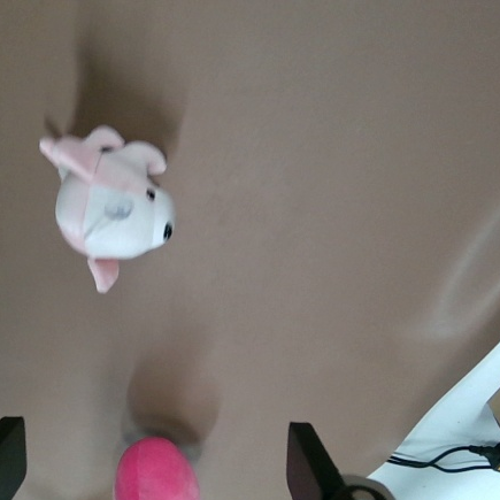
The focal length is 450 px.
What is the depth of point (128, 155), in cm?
46.4
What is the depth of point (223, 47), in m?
0.452
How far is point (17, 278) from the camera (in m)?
0.655
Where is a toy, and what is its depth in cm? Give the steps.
Pixel: (156, 492)
Endpoints: (114, 494), (199, 494)
Span in pixels = 199 − 114 = 85 px
Physical span ≈ 13.9 cm
Distance = focal length × physical span / span in pixels = 450 × 13.9 / 85 = 73.6 cm
